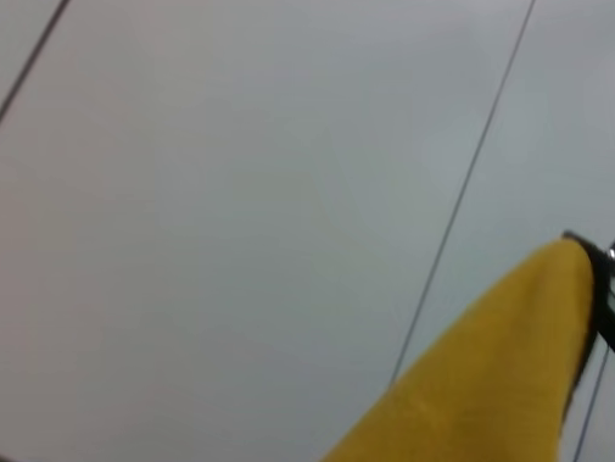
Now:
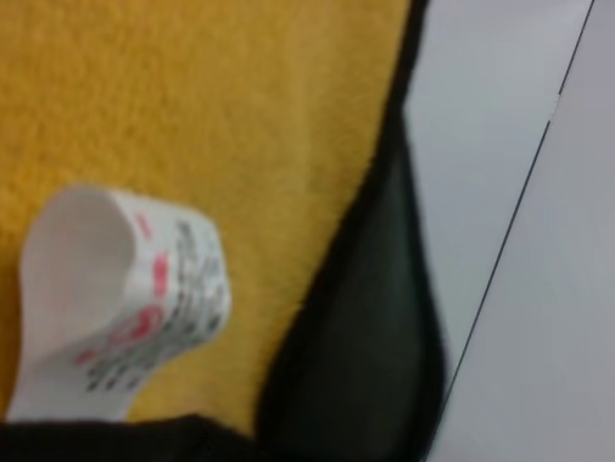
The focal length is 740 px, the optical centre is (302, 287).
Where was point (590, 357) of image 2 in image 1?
out of view
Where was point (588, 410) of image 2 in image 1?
out of view
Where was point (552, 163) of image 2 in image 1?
out of view
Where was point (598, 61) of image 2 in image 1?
out of view
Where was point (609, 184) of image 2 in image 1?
out of view
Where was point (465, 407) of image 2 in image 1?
[613, 410]
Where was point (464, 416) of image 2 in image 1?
[613, 418]
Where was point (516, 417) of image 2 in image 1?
out of view
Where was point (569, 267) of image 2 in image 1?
out of view
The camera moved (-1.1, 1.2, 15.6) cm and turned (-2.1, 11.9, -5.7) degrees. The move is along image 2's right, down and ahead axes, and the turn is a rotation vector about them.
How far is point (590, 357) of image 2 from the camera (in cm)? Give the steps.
Match in image 1: out of view, so can't triangulate
Estimated depth ≈ 80.5 cm
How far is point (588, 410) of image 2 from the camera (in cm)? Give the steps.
Match in image 1: out of view, so can't triangulate
Estimated depth ≈ 78.8 cm
